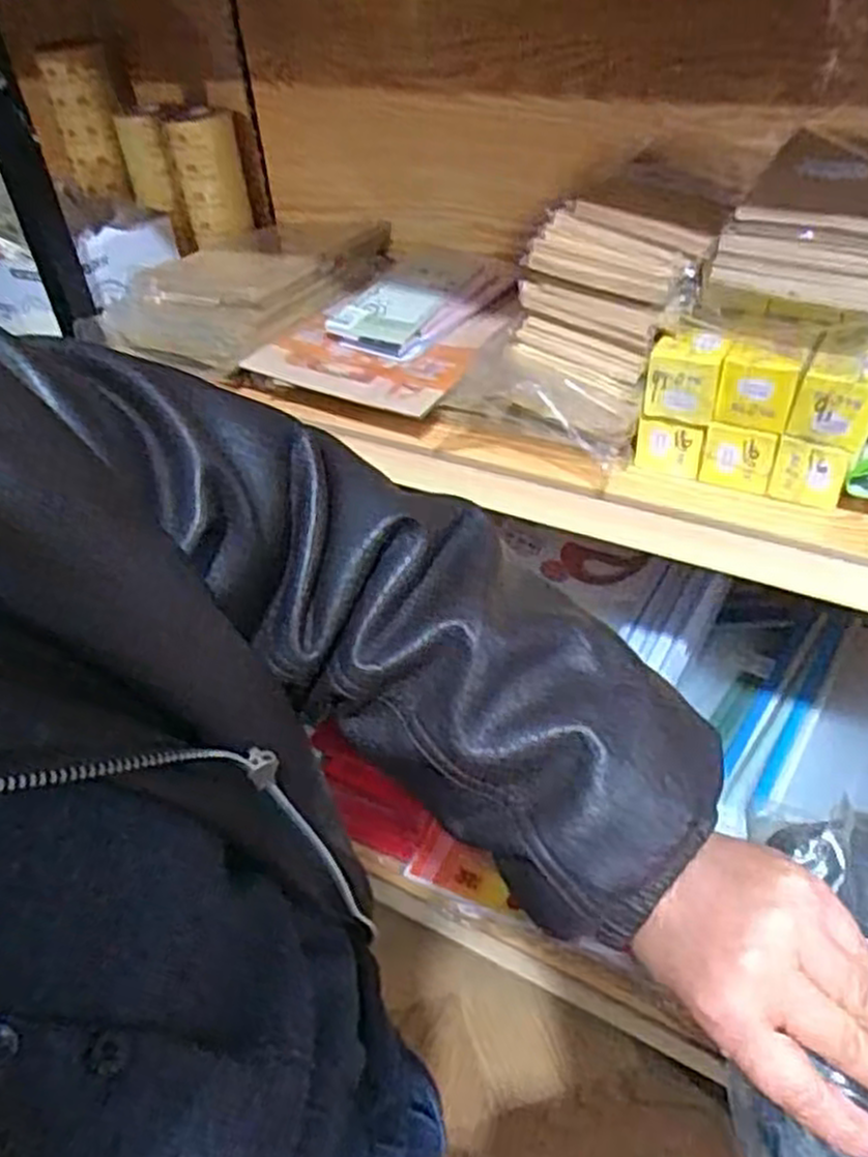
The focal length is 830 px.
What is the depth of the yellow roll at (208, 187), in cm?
102.1
